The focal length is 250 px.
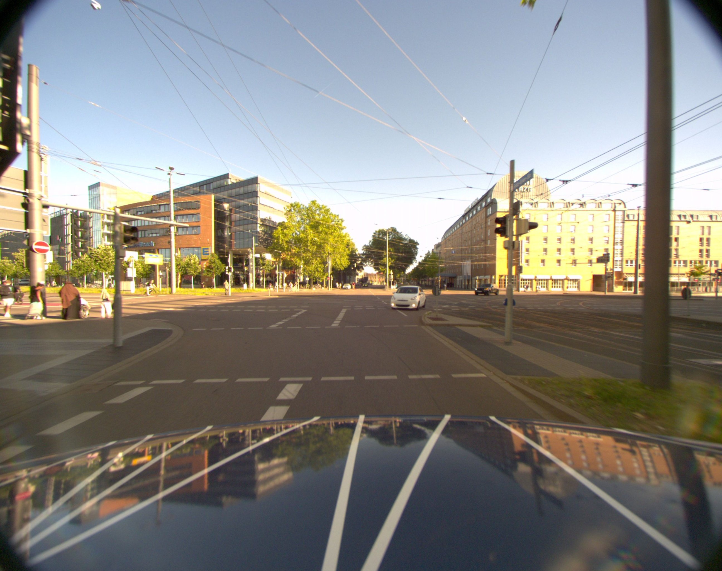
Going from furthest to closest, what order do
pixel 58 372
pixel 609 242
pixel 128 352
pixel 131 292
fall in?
pixel 609 242 > pixel 131 292 > pixel 128 352 > pixel 58 372

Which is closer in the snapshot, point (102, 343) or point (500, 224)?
point (500, 224)

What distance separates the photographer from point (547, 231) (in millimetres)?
61526

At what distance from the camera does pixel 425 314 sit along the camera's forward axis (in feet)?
42.9

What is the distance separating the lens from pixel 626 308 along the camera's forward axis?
16.7 meters

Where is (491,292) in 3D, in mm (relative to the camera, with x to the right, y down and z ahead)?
(18026, 614, 35376)

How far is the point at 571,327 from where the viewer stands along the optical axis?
960cm

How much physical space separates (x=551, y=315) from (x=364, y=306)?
34.8 ft

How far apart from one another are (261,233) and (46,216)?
50.3 metres

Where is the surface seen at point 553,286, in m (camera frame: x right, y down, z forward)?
(46.81, -0.53, 62.18)

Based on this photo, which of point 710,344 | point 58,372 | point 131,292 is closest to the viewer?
point 58,372

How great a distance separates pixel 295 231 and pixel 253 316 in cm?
4407

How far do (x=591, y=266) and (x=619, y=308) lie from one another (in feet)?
200

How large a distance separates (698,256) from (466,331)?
3788 inches

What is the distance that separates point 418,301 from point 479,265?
66567 mm

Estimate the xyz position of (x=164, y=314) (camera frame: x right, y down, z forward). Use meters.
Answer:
(-11.07, 1.48, 14.19)

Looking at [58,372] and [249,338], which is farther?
[249,338]

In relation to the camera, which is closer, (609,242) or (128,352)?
(128,352)

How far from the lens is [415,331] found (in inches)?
336

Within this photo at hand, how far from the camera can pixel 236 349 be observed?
6.79 metres

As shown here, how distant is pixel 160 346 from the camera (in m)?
7.27

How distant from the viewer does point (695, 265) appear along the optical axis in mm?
56256

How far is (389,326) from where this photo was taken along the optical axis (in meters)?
9.52
